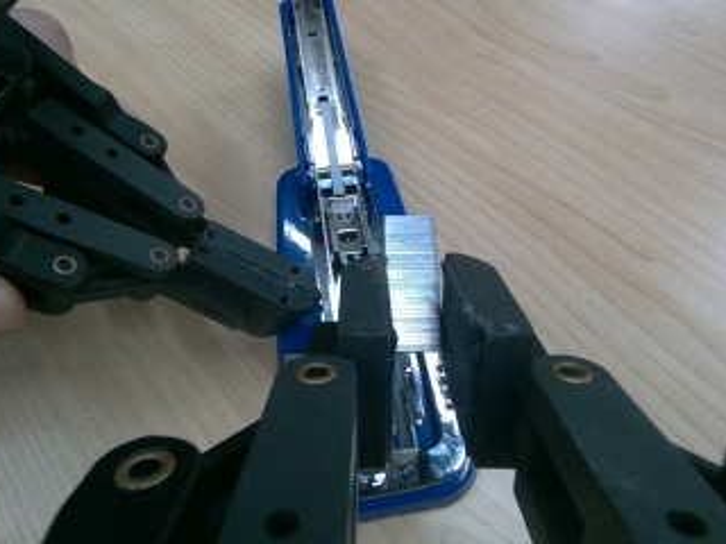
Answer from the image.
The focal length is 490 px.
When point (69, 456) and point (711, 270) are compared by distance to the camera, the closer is point (69, 456).
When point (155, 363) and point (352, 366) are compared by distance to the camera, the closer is point (352, 366).
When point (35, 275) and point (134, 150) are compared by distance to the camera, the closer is point (35, 275).
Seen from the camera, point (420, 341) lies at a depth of 3.7 inches.
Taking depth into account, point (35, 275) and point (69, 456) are 3.0 inches apart.
